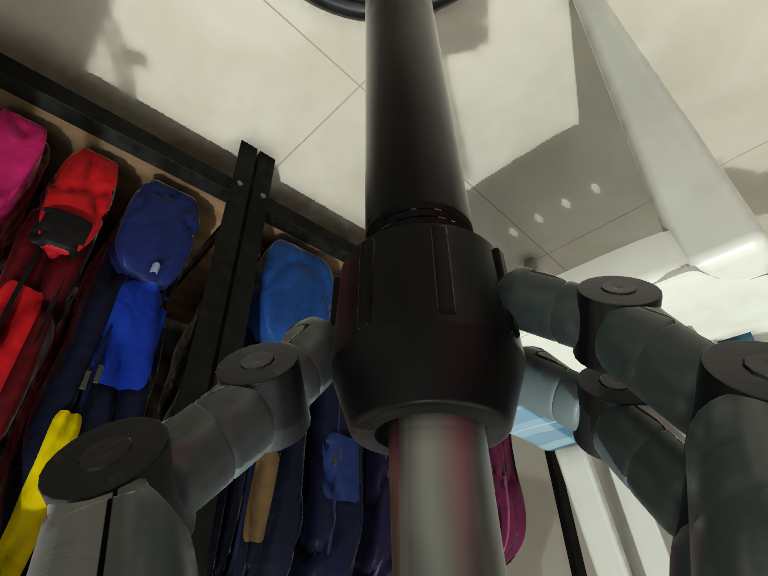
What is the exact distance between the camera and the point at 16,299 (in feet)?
1.682

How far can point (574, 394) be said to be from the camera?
4.29 inches

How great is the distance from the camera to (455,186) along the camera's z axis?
144mm

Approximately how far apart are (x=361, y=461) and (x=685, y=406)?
2.375 ft

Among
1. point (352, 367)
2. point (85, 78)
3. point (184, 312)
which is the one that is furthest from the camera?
point (184, 312)

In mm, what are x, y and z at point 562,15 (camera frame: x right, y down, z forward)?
(244, -373, 643)

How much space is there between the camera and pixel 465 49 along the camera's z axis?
678mm

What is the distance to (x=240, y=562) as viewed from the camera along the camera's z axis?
55.6cm

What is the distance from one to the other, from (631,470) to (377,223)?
3.47 inches

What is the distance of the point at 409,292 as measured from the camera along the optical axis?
10.8 centimetres

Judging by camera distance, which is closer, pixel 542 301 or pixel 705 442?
pixel 705 442

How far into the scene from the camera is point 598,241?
1.029 meters

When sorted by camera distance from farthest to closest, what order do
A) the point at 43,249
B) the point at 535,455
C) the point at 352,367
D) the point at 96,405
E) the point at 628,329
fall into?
the point at 535,455
the point at 43,249
the point at 96,405
the point at 352,367
the point at 628,329

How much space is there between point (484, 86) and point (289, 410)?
0.730 metres

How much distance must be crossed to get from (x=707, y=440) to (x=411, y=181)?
0.100 metres

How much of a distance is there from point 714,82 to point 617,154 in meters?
0.166

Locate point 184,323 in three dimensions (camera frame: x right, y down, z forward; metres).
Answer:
(-0.441, 0.078, 1.039)

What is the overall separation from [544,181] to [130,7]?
2.334 ft

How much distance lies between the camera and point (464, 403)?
0.098 m

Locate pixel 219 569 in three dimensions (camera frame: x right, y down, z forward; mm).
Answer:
(-190, 326, 544)

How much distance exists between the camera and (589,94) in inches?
29.18

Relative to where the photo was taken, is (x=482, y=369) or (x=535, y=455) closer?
(x=482, y=369)

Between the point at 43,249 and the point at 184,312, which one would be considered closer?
the point at 43,249
